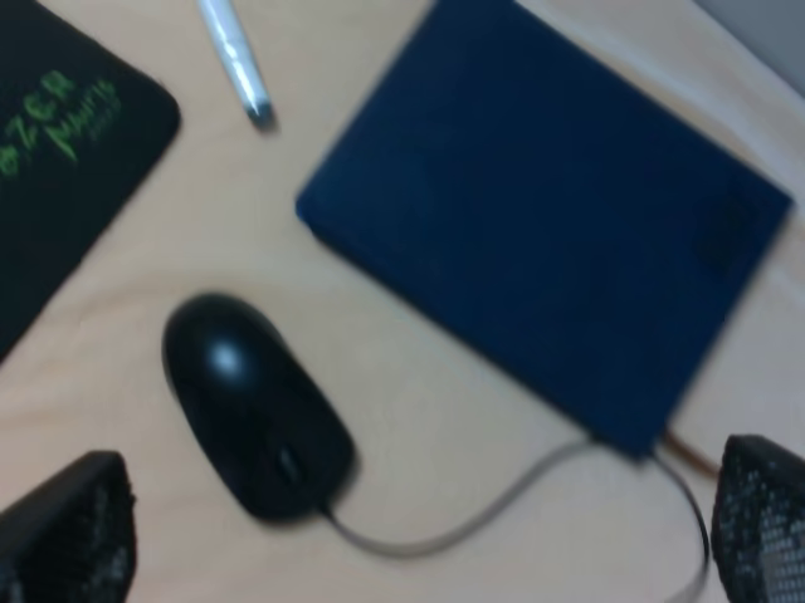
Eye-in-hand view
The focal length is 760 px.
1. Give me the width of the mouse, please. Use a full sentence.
In reality, the mouse is 0.056 meters wide.
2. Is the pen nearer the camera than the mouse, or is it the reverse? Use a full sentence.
Out of the pen and the mouse, closest to the camera is the mouse.
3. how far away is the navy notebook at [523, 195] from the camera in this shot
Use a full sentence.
The distance between the lens and the navy notebook at [523, 195] is 0.386 meters.
